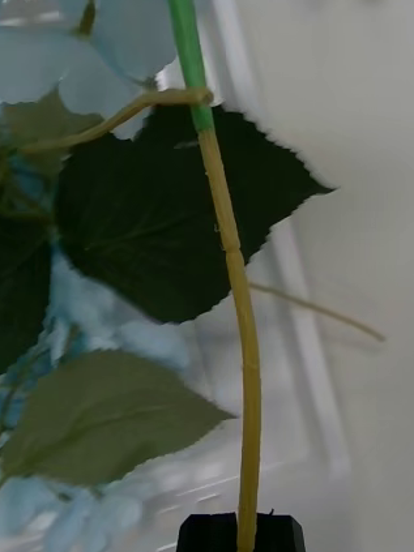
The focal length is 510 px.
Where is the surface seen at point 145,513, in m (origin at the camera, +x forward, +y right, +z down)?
(0.309, -0.036, 0.142)

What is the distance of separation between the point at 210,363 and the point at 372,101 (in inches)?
8.35

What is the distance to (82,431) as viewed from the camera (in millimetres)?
260

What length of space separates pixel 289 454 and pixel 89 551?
13.0cm

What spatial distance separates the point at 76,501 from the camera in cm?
29.4

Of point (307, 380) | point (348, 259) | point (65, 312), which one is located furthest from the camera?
point (348, 259)

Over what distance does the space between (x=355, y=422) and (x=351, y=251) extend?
0.117 m

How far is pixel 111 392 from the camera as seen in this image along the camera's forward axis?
0.253 meters

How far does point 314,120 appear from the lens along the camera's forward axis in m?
0.346

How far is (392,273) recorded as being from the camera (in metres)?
0.346

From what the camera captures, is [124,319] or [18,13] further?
[18,13]

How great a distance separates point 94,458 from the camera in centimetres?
27.1

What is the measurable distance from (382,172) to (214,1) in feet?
0.511

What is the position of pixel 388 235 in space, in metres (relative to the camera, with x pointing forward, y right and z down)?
(0.347, 0.126, -0.028)

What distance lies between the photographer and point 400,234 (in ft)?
1.140

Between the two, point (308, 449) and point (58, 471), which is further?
point (308, 449)

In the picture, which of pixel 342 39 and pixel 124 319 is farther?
pixel 342 39

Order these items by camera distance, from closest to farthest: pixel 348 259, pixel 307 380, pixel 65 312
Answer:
1. pixel 65 312
2. pixel 307 380
3. pixel 348 259

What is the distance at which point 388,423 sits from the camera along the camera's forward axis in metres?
0.343

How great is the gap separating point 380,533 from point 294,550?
11.62 inches

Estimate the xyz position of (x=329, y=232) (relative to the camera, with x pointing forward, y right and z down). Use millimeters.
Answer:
(344, 84, -30)

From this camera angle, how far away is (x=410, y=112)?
13.81 inches

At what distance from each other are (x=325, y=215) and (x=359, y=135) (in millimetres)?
62
